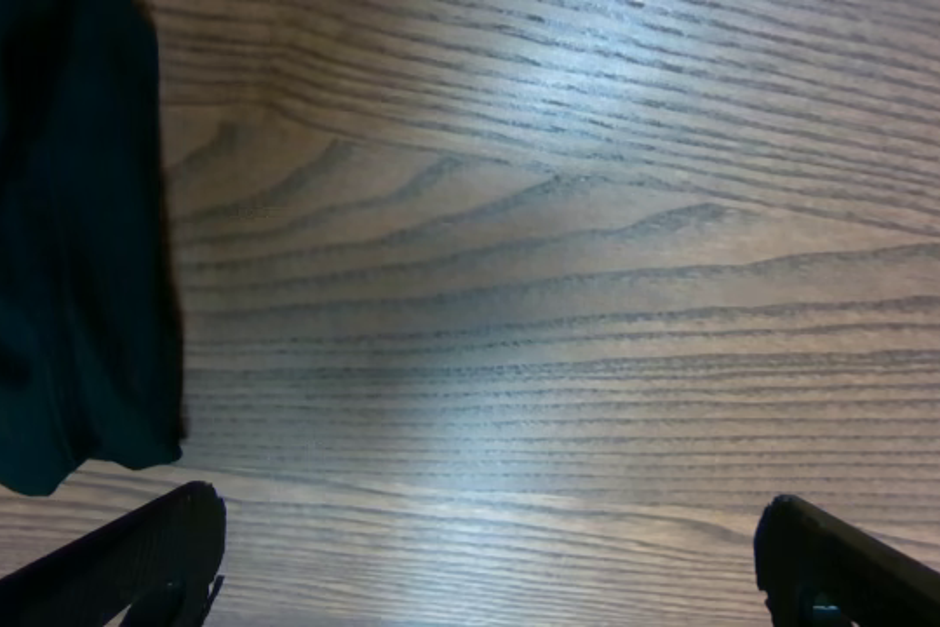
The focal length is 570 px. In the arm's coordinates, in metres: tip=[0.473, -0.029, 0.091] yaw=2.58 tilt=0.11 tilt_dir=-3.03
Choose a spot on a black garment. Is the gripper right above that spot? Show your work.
Black garment: at (58, 330)
Going straight down, the gripper lands at: (466, 309)
Gap right in the picture ≈ -0.111 m
Gap up in the picture ≈ 0.005 m (measured in the arm's xy plane; from this camera angle, the point appears below the landing spot)
Picture right, in the arm's axes = (cos(yaw), sin(yaw)) = (cos(2.58), sin(2.58)) = (-0.846, 0.533)
Picture up, in the arm's axes = (-sin(yaw), cos(yaw)) = (-0.533, -0.846)
Move = gap right × picture right + gap up × picture up = -0.111 × (-0.846, 0.533) + 0.005 × (-0.533, -0.846) = (0.091, -0.063) m
Target = tip + move = (0.473, -0.029) + (0.091, -0.063) = (0.564, -0.092) m
Length of the move = √(0.091² + (-0.063)²) = 0.111 m
Lined up (within 0.02 m)? 0.111 ≥ 0.02, so no
